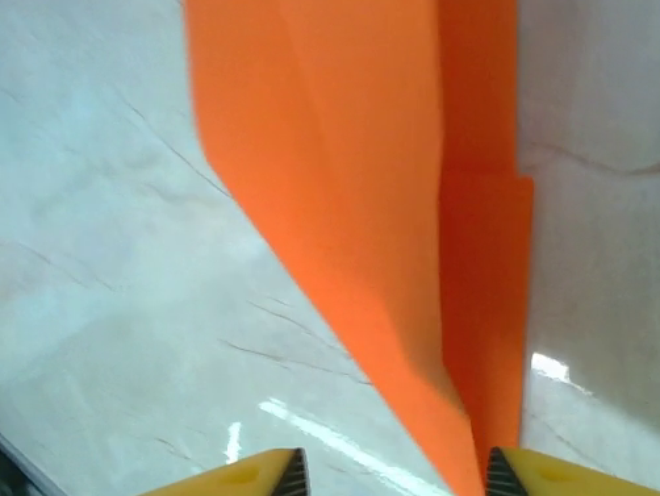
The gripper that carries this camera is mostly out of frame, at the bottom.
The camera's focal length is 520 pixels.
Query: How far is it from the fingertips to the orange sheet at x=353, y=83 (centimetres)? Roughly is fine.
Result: 8 cm
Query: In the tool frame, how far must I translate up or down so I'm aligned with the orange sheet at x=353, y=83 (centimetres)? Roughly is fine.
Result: up by 6 cm
